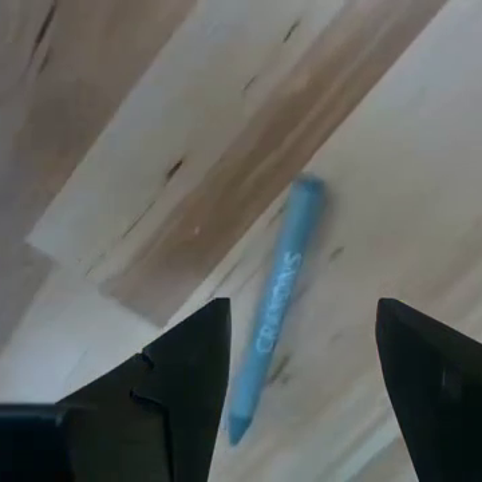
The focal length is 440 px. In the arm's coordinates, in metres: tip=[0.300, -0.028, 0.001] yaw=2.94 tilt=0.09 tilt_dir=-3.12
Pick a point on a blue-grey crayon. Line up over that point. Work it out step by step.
Blue-grey crayon: pixel (279, 289)
Going straight down, the gripper lands at: (302, 294)
Gap right in the image ≈ -0.008 m
Gap up in the image ≈ 0.003 m
Image right, in the arm's axes = (cos(yaw), sin(yaw)) = (cos(2.94), sin(2.94)) = (-0.980, 0.200)
Image up, in the arm's axes = (-sin(yaw), cos(yaw)) = (-0.200, -0.980)
Move = gap right × image right + gap up × image up = -0.008 × (-0.980, 0.200) + 0.003 × (-0.200, -0.980) = (0.007, -0.005) m
Goal = tip + move = (0.300, -0.028) + (0.007, -0.005) = (0.307, -0.033) m
Length of the move = √(0.007² + (-0.005)²) = 0.009 m
Lined up to begin with (within 0.02 m)? 0.009 < 0.02, so yes
